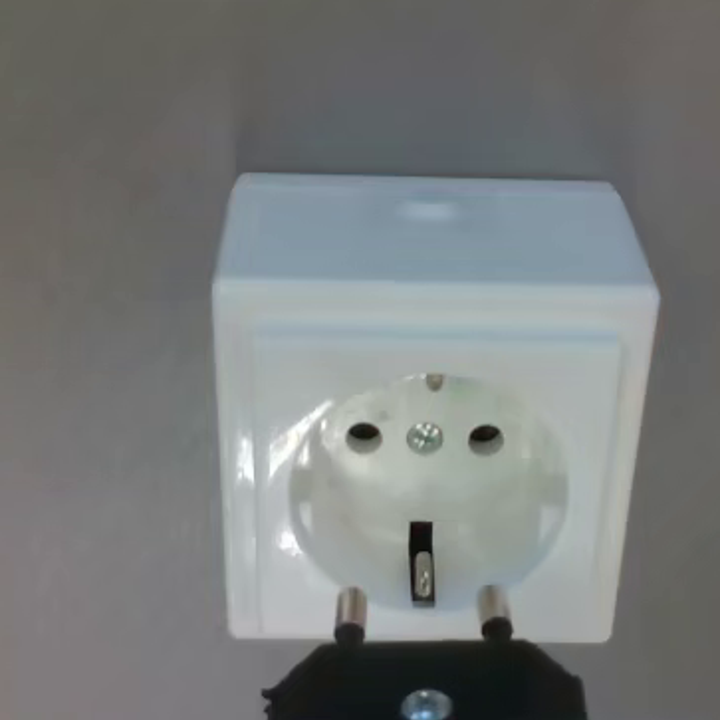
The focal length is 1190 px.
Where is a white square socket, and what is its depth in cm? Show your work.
Position in the image: (431, 342)
Edges: (219, 405), (642, 411)
Size in pixels = sqrt((642 - 219)^2 + (411 - 405)^2) = 423 px
Actual size: about 6.1 cm
Distance from the camera = focal length * actual size / size in pixels = 1190 * 6.1 / 423 = 17.2 cm
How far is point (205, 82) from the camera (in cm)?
19.9
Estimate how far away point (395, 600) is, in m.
0.18
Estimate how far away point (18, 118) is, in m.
0.20
